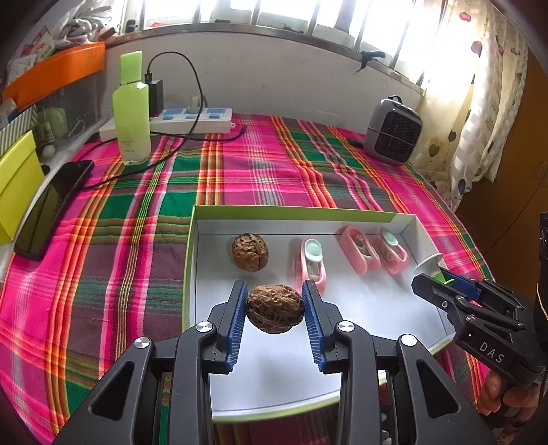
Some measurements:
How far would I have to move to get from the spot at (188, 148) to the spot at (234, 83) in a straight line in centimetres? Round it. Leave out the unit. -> 28
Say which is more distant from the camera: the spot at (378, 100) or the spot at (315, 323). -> spot at (378, 100)
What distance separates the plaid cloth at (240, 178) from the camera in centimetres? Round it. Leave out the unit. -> 25
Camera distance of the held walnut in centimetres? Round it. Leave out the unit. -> 10
